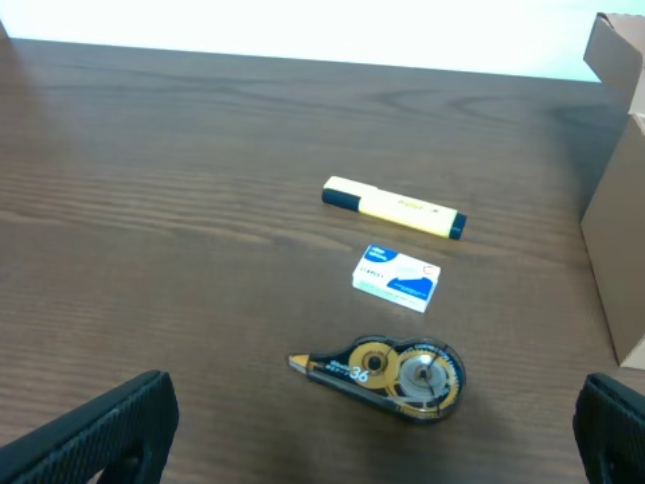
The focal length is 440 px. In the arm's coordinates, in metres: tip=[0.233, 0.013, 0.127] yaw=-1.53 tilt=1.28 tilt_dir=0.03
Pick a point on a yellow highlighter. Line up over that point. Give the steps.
Yellow highlighter: at (347, 194)
Where the gripper would land: below the picture
Gap right in the picture ≈ -0.014 m
Gap up in the picture ≈ 0.237 m
Picture right, in the arm's axes = (cos(yaw), sin(yaw)) = (cos(-1.53), sin(-1.53)) = (0.041, -0.999)
Picture up, in the arm's axes = (-sin(yaw), cos(yaw)) = (0.999, 0.041)
Move = gap right × picture right + gap up × picture up = -0.014 × (0.041, -0.999) + 0.237 × (0.999, 0.041) = (0.236, 0.024) m
Target = tip + move = (0.233, 0.013) + (0.236, 0.024) = (0.469, 0.037) m
Length of the move = √(0.236² + 0.024²) = 0.237 m
Lined up to begin with (within 0.02 m)? 0.237 ≥ 0.02, so no
